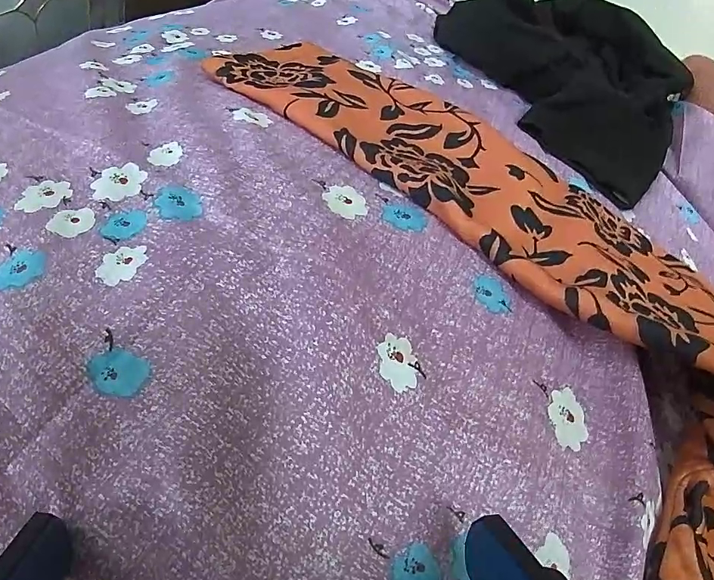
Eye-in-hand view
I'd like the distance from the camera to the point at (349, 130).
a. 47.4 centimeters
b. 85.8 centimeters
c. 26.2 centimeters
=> c
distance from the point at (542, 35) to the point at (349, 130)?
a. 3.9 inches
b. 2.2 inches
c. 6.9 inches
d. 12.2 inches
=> d
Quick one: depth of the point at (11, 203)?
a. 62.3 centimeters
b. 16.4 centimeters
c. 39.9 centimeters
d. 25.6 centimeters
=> b
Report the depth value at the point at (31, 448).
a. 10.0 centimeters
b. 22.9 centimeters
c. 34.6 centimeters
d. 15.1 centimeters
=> a
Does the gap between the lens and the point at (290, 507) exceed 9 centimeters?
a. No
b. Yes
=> b
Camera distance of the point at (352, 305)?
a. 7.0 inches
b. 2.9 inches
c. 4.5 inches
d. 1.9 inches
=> a
